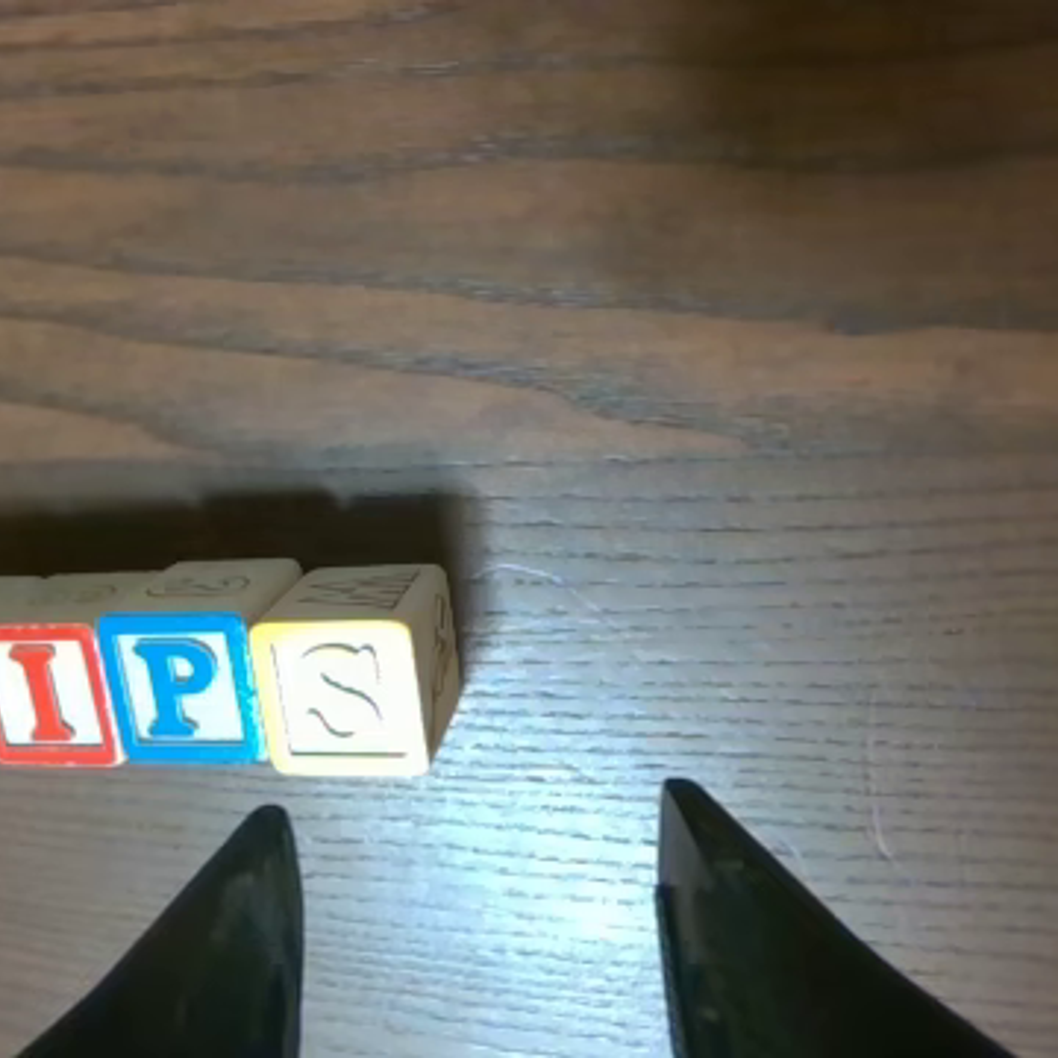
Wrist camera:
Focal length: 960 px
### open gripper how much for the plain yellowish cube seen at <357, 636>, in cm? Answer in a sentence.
The plain yellowish cube seen at <357, 636> measures 4.0 centimeters across.

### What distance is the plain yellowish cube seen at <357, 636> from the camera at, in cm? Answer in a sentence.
The depth of the plain yellowish cube seen at <357, 636> is 16.4 centimeters.

